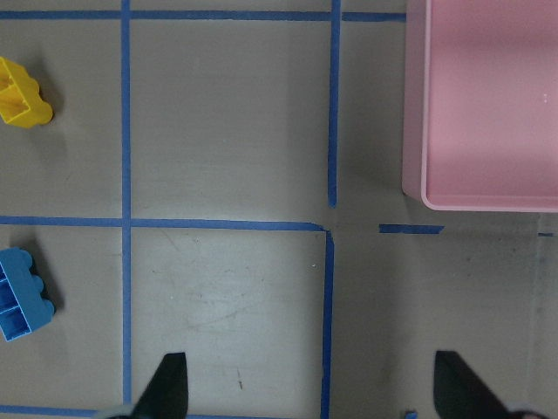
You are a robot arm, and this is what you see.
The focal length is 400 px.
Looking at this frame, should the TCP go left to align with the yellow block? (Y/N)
Y.
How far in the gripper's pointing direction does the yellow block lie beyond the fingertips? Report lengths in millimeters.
290 mm in the pointing direction.
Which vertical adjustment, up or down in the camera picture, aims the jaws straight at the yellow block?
The gripper should go up.
